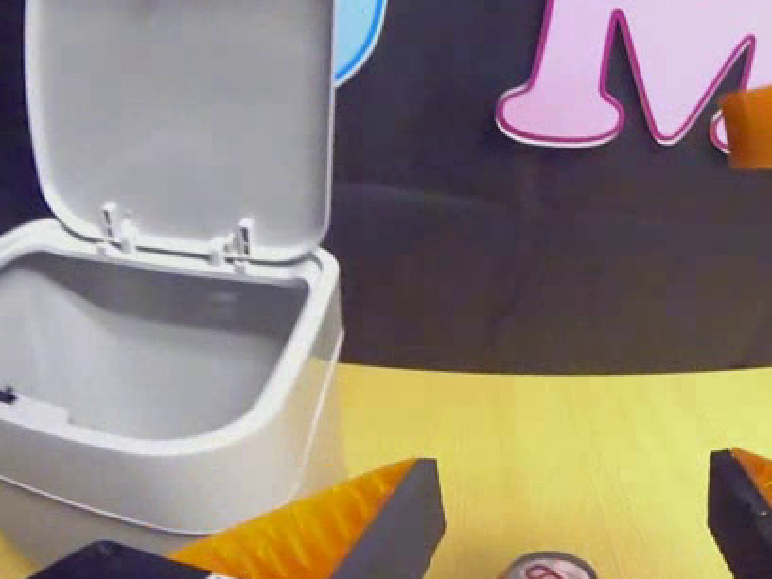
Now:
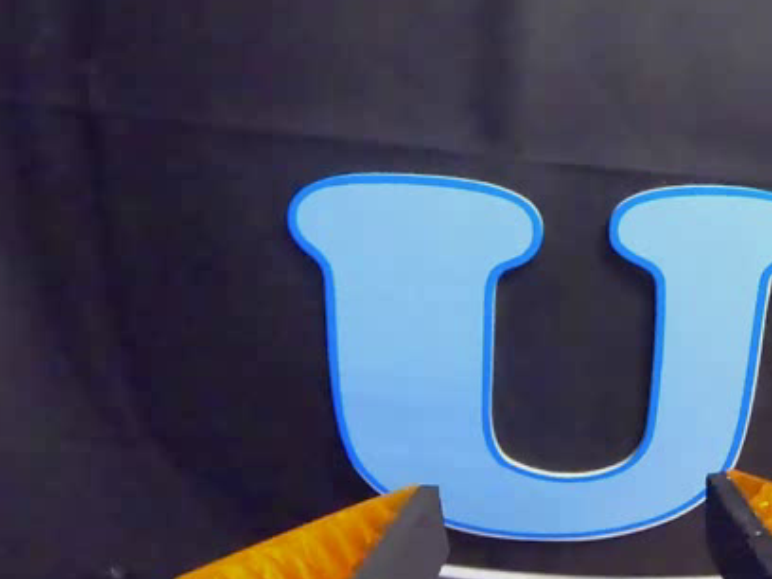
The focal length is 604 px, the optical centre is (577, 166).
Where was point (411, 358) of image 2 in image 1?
out of view
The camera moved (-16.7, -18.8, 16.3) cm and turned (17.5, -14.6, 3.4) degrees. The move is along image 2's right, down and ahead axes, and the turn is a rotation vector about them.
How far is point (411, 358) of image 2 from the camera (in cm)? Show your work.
In image 1: out of view, so can't triangulate
Estimated depth ≈ 38.6 cm
